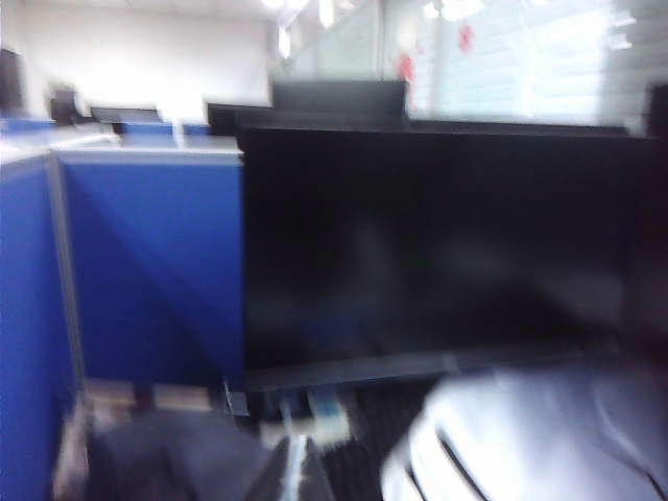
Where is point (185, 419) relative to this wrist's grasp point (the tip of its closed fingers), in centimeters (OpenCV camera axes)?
(-16.9, 15.1, 44.2)

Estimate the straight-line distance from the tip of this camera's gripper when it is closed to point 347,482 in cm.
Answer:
58.9

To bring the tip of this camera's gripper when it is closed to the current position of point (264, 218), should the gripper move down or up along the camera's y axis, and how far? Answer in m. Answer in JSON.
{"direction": "up", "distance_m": 0.078}

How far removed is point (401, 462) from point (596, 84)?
3.862 ft

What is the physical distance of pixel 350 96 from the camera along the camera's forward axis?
0.959 metres

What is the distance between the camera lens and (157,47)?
13.226 ft

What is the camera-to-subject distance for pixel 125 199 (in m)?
0.679

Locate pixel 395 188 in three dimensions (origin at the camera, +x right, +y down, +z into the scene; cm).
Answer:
(6.7, -8.1, 60.6)

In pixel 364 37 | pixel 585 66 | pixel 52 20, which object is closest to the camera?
pixel 585 66

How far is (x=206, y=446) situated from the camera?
497 mm

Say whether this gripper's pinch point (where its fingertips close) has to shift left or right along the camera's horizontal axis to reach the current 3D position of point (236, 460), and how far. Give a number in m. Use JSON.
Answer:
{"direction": "left", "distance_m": 0.101}

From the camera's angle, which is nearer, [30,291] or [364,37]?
[30,291]

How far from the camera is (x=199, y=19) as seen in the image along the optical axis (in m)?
4.067

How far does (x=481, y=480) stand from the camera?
563mm

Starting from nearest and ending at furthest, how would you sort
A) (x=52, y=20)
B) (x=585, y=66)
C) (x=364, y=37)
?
1. (x=585, y=66)
2. (x=364, y=37)
3. (x=52, y=20)

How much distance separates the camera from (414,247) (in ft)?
2.093

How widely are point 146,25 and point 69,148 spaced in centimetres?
395.8

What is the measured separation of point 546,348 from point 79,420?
0.675 m

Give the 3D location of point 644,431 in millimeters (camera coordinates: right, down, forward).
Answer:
(379, 226, 597)

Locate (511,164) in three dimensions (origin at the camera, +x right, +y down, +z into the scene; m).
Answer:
(0.230, -0.119, 0.647)

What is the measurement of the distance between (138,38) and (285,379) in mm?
4194

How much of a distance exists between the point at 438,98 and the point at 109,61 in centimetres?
314.5

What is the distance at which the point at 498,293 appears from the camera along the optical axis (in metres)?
0.700

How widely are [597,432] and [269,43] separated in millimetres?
4342

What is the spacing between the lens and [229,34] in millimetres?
4158

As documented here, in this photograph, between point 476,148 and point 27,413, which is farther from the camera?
point 476,148

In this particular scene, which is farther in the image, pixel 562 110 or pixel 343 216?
pixel 562 110
